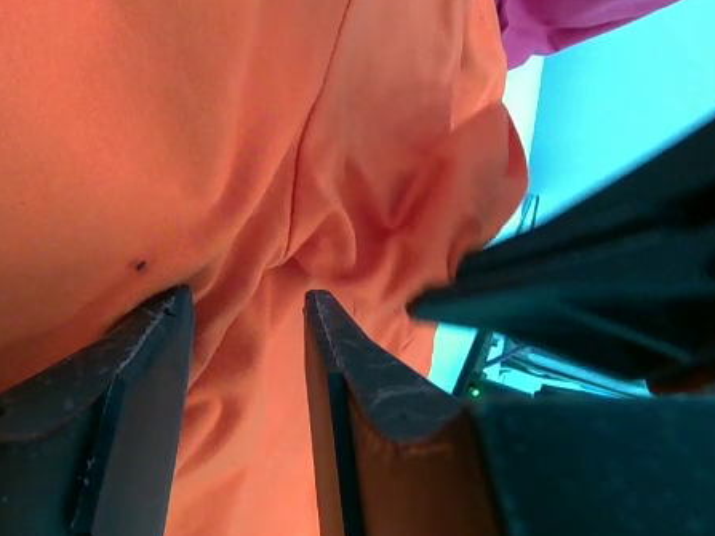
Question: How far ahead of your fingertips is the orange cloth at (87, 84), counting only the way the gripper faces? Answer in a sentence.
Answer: The forward offset of the orange cloth at (87, 84) from the gripper's fingertips along the approach axis is 0.3 inches.

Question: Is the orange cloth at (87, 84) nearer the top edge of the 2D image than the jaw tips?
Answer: Yes.

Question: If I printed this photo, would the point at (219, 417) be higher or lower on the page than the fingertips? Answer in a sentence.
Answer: The point at (219, 417) is lower in the photo.

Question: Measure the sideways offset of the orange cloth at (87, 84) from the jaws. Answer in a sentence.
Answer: For the fingers to line up with the orange cloth at (87, 84), the hand should shift 1.0 inches to the left.

